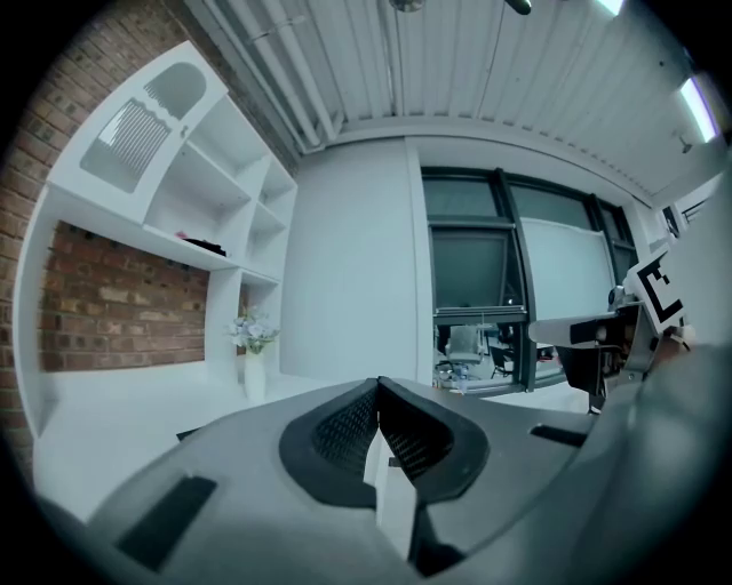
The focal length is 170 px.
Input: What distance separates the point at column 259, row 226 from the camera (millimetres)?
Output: The point at column 259, row 226 sits about 870 mm away.
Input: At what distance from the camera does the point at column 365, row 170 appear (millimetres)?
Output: Estimated at 1311 mm.
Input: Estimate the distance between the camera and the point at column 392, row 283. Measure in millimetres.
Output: Depth: 1109 mm.
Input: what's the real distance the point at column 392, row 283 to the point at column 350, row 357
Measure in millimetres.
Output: Estimated: 546 mm.
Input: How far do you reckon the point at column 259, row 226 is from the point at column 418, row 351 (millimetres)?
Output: About 1203 mm, straight-line.
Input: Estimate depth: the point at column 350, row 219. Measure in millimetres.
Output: I'd say 1236 mm.
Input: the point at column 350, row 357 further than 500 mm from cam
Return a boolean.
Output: True
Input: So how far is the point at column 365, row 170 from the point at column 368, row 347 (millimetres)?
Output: Somewhere around 1425 mm.
